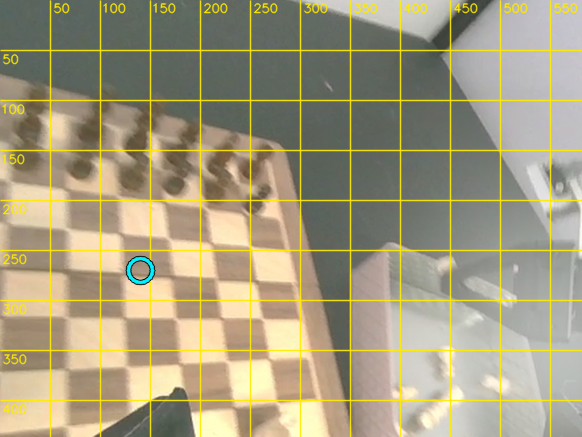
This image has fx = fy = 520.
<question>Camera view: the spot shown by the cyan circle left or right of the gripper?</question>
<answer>left</answer>
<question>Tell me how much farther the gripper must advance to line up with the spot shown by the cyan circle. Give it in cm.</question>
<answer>21.4</answer>
